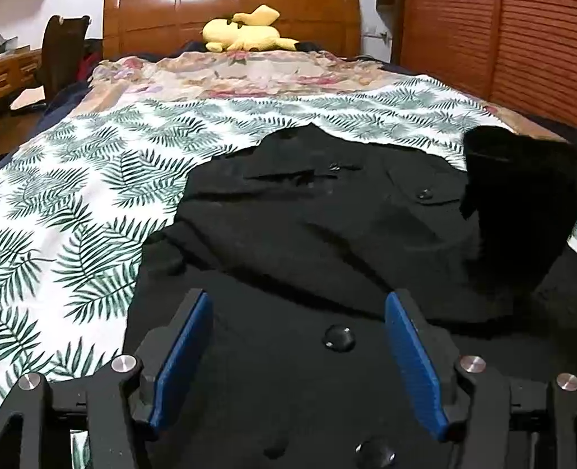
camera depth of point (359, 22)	1636 mm.
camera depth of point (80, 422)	66 mm.
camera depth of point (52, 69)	882 mm.
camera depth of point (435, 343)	87 mm.
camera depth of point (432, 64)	1254 mm.
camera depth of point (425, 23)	1237 mm.
